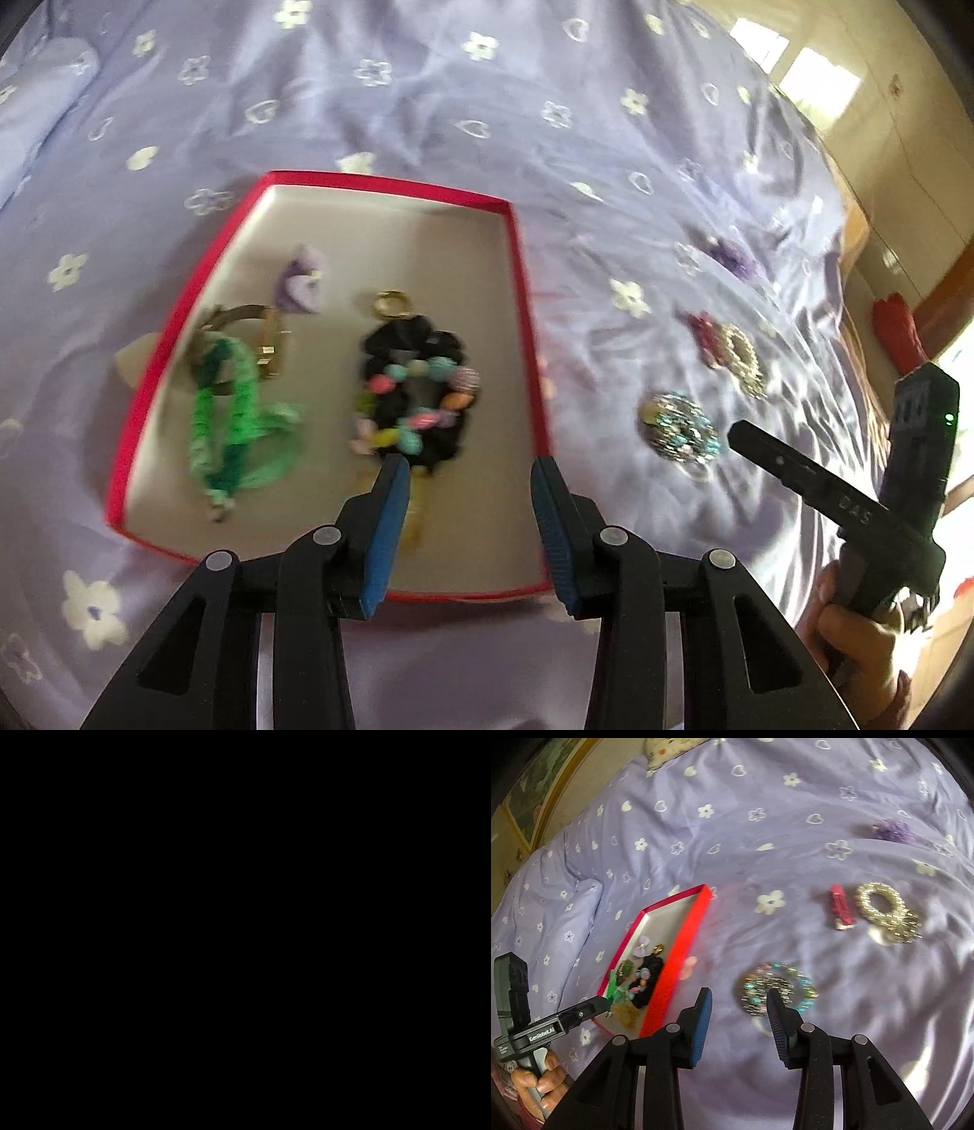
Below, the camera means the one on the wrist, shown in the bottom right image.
farther item, the red hair clip at [841, 906] vs the red-rimmed box at [690, 930]: red-rimmed box
farther item, the spot at [776, 1002] vs the spot at [737, 998]: spot at [737, 998]
range to the spot at [671, 992] (meters): 0.222
the spot at [865, 847] distance from lens (meters): 0.204
farthest of the spot at [699, 917] and the spot at [798, 1089]: spot at [699, 917]
the red-rimmed box at [690, 930] distance from the spot at [853, 990] (meters): 0.224
range to the spot at [853, 990] (meters): 0.132
